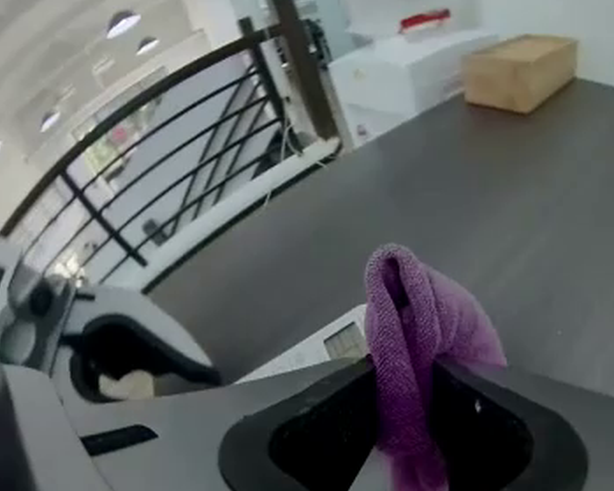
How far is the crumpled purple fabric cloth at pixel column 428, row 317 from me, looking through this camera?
9.5 cm
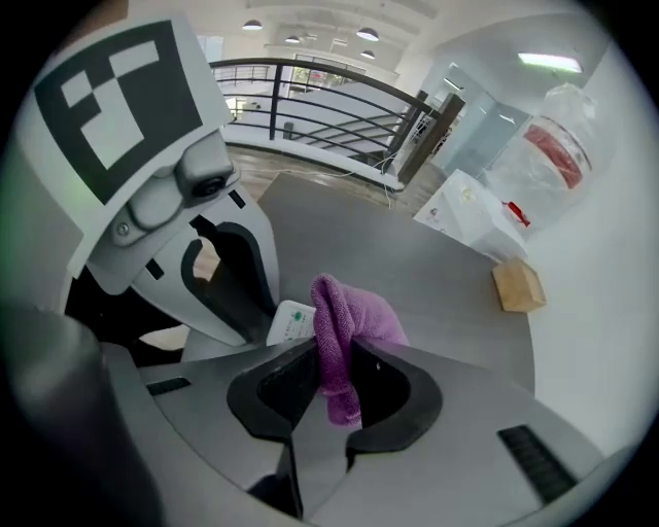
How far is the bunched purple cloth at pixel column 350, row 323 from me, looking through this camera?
10.2 cm
